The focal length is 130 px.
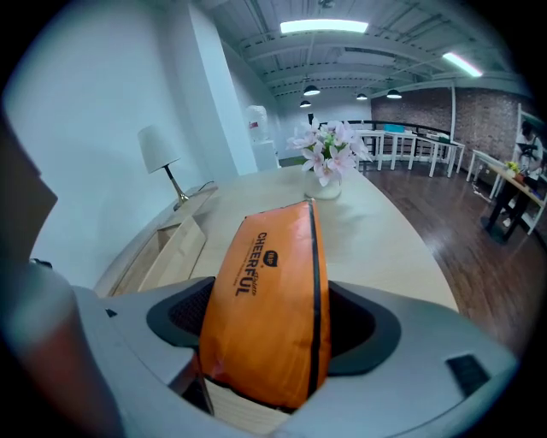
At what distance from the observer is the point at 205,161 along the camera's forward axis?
0.980 metres

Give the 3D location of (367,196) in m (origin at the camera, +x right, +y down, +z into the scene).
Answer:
(0.253, -0.057, 0.299)

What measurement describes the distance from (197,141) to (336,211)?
1.141 metres

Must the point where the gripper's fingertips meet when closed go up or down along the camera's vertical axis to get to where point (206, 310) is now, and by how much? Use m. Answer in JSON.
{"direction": "down", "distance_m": 0.019}

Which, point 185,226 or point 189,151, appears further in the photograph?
point 189,151

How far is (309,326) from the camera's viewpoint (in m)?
0.061

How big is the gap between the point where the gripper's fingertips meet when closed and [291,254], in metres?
0.033

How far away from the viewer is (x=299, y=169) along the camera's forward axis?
573 millimetres

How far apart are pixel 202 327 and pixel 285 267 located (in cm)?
8.0

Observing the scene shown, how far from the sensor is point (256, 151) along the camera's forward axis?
145.4 cm

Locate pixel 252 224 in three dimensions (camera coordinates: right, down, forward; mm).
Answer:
(-21, 7, 132)

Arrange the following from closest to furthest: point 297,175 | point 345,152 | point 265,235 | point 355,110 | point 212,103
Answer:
point 265,235
point 345,152
point 297,175
point 212,103
point 355,110

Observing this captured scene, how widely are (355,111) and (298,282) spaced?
5.845 m

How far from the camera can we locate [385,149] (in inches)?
101.28

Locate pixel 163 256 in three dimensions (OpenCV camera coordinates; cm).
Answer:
(-18.1, 6.4, 17.3)

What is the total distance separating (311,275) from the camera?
0.278 feet

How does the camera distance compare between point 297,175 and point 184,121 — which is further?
point 184,121

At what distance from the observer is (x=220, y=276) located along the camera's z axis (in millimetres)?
99

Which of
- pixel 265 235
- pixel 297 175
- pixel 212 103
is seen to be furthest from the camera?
pixel 212 103

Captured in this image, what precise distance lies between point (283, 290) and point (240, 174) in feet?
3.680

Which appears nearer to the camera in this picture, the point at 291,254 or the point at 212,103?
the point at 291,254

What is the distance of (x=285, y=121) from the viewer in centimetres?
403.7

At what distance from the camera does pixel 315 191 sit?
32.7 cm

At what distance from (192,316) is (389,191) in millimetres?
2165

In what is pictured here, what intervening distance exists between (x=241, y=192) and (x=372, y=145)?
3272mm

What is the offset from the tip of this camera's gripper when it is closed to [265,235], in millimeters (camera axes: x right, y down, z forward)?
(0, -36, 11)

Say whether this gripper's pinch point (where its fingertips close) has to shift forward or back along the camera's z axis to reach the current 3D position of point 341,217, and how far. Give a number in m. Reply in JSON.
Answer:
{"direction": "forward", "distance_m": 0.156}
